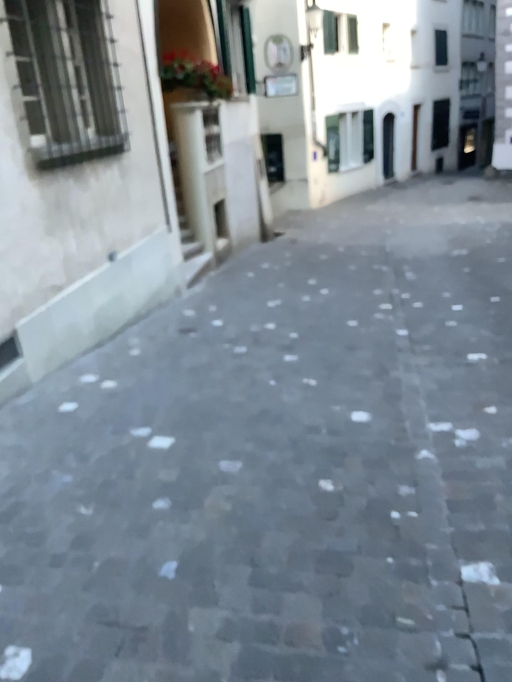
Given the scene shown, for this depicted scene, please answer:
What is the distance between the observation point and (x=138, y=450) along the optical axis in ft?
9.10

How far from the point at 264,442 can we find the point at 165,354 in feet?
5.64

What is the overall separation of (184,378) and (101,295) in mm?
1371

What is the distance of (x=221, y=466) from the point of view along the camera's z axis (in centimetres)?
259

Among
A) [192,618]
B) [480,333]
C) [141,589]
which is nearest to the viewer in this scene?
[192,618]

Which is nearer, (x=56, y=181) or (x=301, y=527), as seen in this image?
(x=301, y=527)

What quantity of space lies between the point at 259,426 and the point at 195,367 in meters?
1.11

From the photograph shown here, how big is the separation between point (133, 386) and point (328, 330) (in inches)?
69.6

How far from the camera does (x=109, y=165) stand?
4906mm

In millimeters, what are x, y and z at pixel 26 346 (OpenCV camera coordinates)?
(-1460, 82, 3689)

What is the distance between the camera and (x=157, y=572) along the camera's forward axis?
1883mm

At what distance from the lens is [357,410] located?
10.4ft

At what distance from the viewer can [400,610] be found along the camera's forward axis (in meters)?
1.70

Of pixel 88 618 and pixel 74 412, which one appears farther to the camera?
pixel 74 412

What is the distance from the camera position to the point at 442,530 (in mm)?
2076

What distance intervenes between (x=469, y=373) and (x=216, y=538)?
7.27 feet

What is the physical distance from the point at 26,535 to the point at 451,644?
4.85 feet

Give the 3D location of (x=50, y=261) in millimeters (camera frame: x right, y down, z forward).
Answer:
(-1416, -503, 4000)

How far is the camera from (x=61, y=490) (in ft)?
7.96

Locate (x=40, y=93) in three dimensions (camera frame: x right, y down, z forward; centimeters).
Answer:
(-144, -161, 386)

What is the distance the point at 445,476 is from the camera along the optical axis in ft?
7.94

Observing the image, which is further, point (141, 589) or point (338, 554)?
point (338, 554)

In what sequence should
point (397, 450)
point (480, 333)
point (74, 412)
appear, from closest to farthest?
point (397, 450), point (74, 412), point (480, 333)
